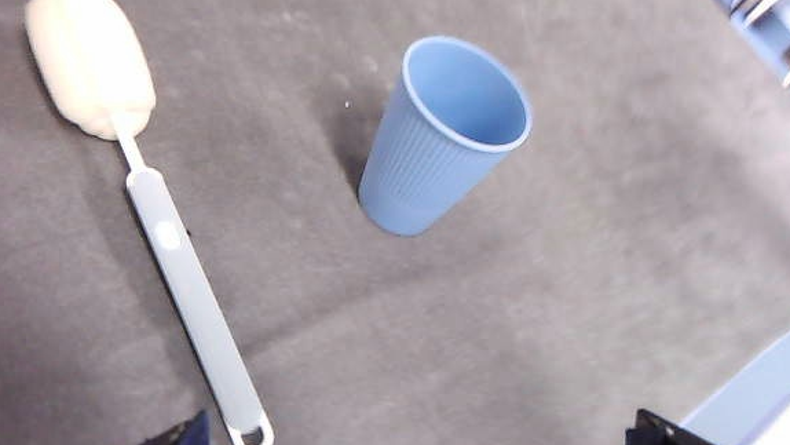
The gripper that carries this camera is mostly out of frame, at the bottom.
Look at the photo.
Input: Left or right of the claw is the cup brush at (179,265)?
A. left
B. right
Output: A
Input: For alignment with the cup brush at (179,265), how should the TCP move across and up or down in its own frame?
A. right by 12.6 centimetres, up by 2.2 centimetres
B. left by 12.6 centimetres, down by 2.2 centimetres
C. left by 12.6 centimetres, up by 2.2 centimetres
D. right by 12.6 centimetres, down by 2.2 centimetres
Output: B
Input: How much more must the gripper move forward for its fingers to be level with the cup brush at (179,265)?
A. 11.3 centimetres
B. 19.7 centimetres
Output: B
